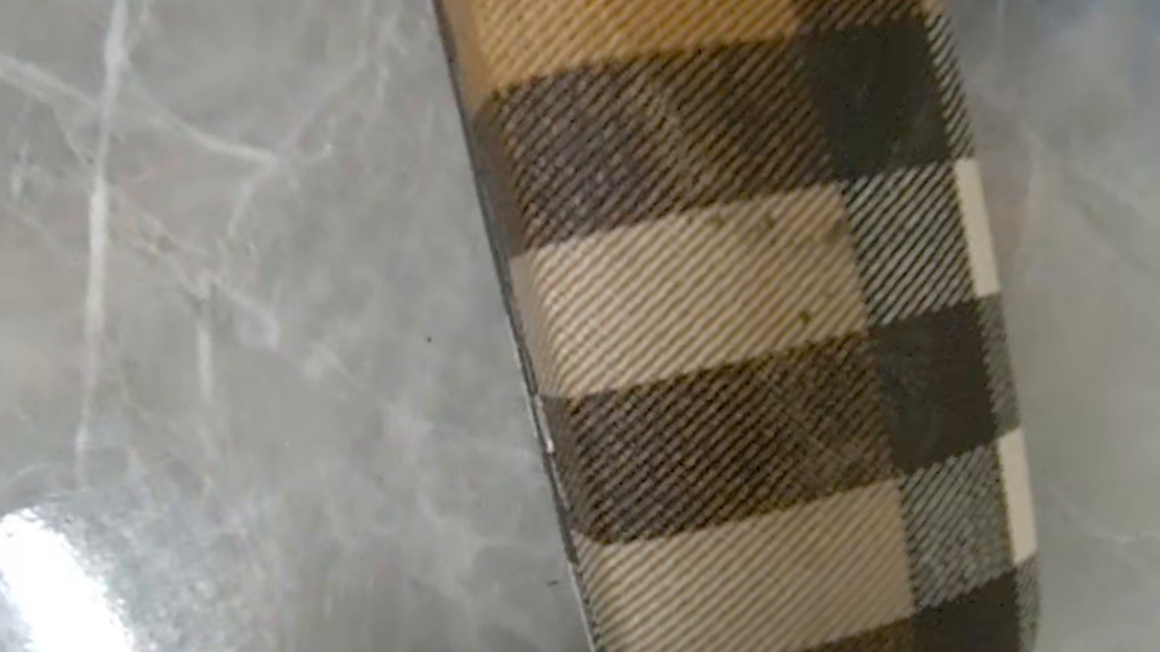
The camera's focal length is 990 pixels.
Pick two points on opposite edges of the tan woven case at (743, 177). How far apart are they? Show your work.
Actual size ≈ 5.9 cm
Opposite edges: (491, 233), (965, 128)
Apparent size = √((965 - 491)² + (233 - 128)²) = 485 px
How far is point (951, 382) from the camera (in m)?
0.121
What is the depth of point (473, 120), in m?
0.113
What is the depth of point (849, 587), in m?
0.118
